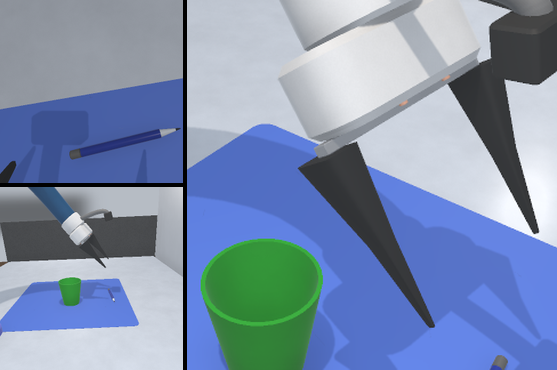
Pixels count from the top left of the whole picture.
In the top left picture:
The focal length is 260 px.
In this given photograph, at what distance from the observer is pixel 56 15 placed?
0.309 m

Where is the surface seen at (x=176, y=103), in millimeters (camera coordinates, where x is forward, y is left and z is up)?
(261, -89, -12)

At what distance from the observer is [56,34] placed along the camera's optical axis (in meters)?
0.304

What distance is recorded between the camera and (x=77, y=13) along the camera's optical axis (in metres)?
0.305

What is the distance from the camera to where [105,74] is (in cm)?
28.3

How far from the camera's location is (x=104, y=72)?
0.930ft

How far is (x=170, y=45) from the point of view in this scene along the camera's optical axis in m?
0.275

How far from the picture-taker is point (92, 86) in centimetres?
28.3

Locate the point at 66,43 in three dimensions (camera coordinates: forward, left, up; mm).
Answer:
(299, 28, 55)

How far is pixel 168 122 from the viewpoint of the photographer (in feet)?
0.850

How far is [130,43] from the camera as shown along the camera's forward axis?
0.285 meters
